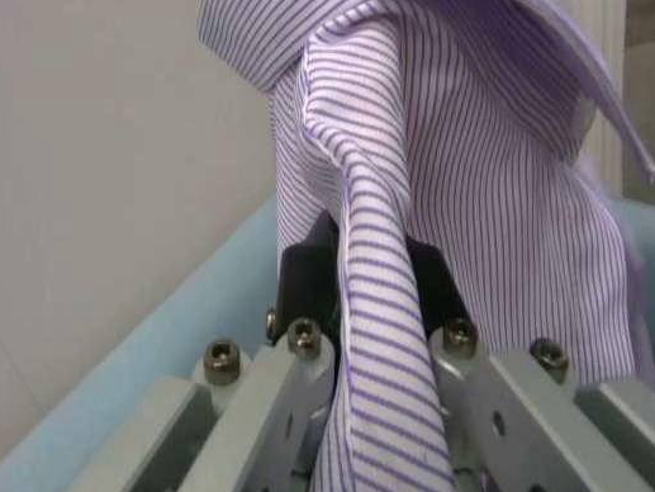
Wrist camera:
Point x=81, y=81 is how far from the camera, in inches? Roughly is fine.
18

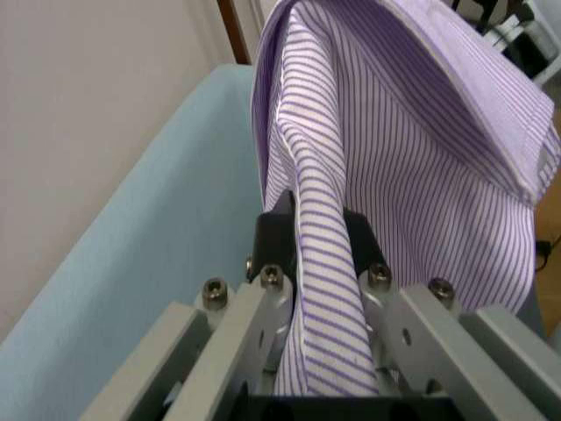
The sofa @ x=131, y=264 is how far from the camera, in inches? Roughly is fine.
20

